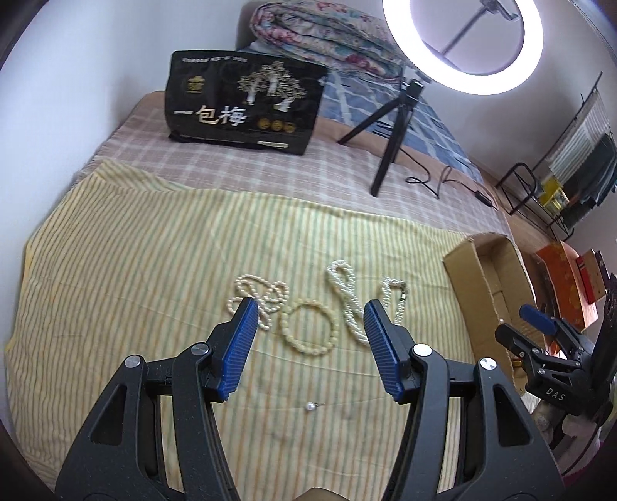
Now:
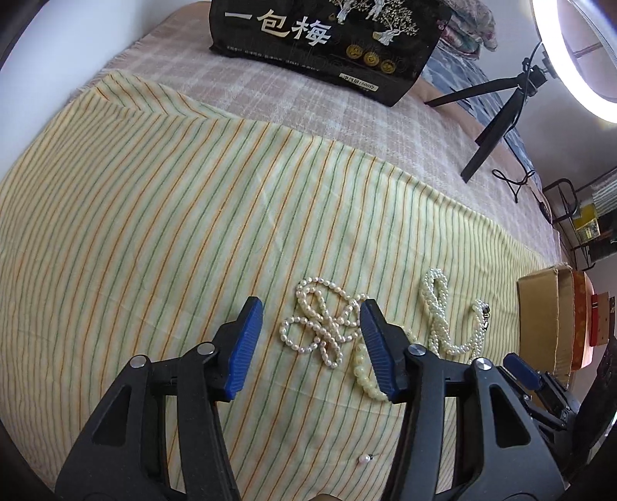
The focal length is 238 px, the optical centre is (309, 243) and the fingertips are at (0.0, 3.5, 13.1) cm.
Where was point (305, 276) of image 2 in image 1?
[241, 274]
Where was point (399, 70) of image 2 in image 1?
[298, 128]
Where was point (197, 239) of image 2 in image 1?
[177, 261]
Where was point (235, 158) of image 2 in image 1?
[194, 213]
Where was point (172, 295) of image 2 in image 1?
[165, 292]
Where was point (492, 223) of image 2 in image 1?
[400, 221]
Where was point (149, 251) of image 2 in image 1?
[150, 270]
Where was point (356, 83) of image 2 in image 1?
[270, 145]
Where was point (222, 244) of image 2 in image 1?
[191, 262]
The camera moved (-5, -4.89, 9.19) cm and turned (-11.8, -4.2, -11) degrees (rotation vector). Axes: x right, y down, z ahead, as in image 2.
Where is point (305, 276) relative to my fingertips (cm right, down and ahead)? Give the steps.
Match in image 1: (241, 274)
Lens distortion: small
With the camera's turn undone = (241, 274) rotated by (11.8, 4.2, 11) degrees = (260, 213)
Parallax in y = 213 − 276 = -63 px
Pixels from centre = 213 − 243 = -30 px
Depth = (focal length × move down − pixels from centre × move ahead) / parallax = (238 × (-4.89) − (-30) × 9.19) / (-63) = (-1163.82 − (-275.7)) / (-63) = -888.12 / (-63) = 14.1 cm
Right of the camera = (x − centre x) × depth / focal length = (305 − 309) × 14.1 / 238 = -0.2 cm
Down from the camera = (y − centre y) × depth / focal length = (276 − 243) × 14.1 / 238 = 2.0 cm
Offset = (right, down, depth) − fingertips = (-0.2, 2.0, 14.1) − (0.0, 3.5, 13.1) = (-0.2, -1.5, 1.0) cm
If I closed now, would that point be between the fingertips? maybe
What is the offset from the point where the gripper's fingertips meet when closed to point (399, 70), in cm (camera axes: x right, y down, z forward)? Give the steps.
Match in image 1: (298, 128)
Lens distortion: too large to triangulate
Estimated depth ≈ 19.3 cm
Right of the camera ≈ 9.7 cm
Down from the camera ≈ -18.6 cm
Offset = (right, down, depth) − fingertips = (9.7, -18.6, 19.3) − (0.0, 3.5, 13.1) = (9.7, -22.1, 6.2) cm
If I closed now, would that point be between the fingertips? no
